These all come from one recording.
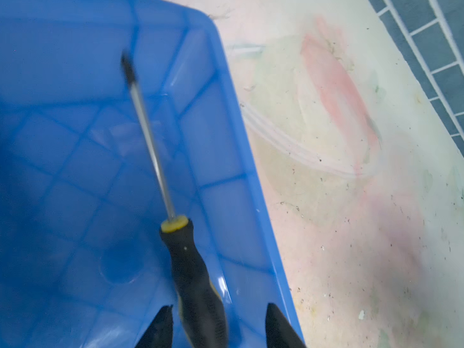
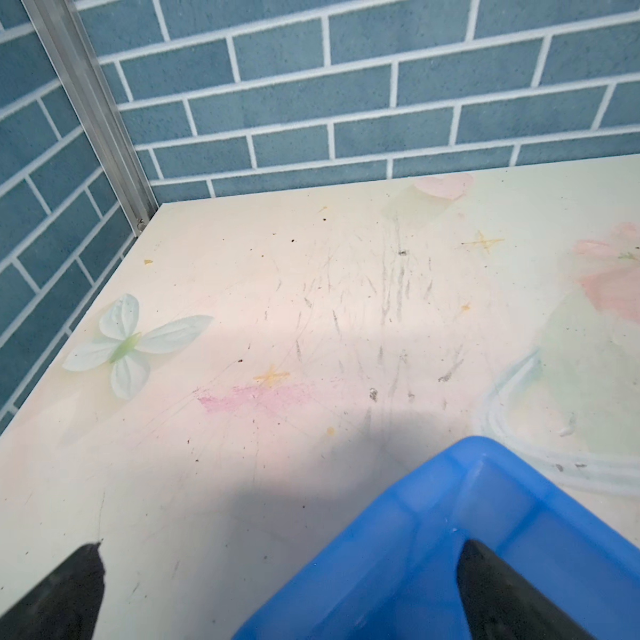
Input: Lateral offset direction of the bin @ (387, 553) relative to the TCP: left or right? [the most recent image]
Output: right
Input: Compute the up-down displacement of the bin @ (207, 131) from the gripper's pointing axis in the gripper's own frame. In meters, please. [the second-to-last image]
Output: up by 0.059 m
